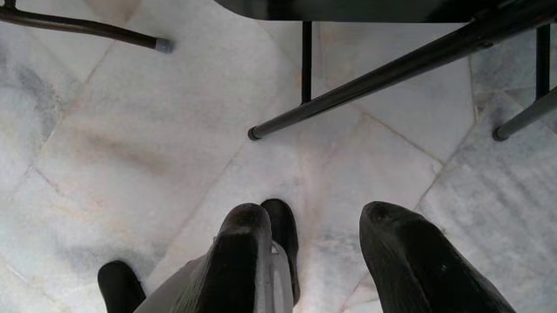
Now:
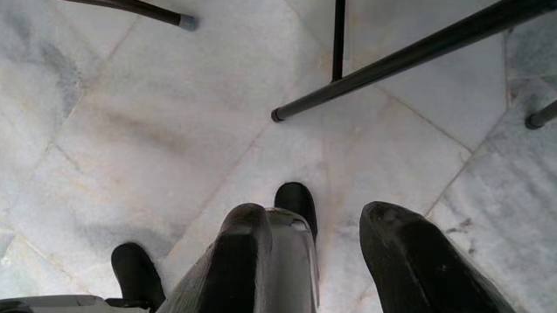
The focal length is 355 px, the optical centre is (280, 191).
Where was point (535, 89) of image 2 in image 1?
[500, 103]
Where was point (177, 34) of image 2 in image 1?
[154, 57]
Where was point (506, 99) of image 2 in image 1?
[474, 112]
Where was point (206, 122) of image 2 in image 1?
[185, 142]
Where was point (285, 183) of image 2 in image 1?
[265, 200]
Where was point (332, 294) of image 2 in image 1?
[314, 307]
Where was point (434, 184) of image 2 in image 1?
[408, 196]
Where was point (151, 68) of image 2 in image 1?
[129, 90]
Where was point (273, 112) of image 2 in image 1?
[249, 130]
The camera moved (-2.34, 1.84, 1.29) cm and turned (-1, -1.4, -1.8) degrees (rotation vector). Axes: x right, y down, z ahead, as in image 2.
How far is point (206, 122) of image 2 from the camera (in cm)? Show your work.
Match in image 1: (185, 142)
Lens distortion: small
Without the rotation = (185, 142) rotated by (1, 1.4, 1.8) degrees = (196, 133)
Shift in y = 133 - 122 = 11 px
Pixels from centre = 133 - 191 = -58 px
Depth = (focal length * move down - pixels from centre * move ahead) / shift = (355 * 1.84 - (-58) * 1.29) / 11 = (653.2 - (-74.82)) / 11 = 728.02 / 11 = 66.2 cm
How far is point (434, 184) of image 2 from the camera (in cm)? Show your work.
Match in image 1: (408, 196)
Lens distortion: small
Without the rotation = (408, 196) rotated by (1, 1.4, 1.8) degrees = (418, 194)
Shift in x = 418 - 434 = -16 px
Pixels from centre = 418 - 280 = 138 px
Depth = (focal length * move right - pixels from centre * move ahead) / shift = (355 * (-2.34) - 138 * 1.29) / (-16) = (-830.7 - 178.02) / (-16) = -1008.72 / (-16) = 63.0 cm
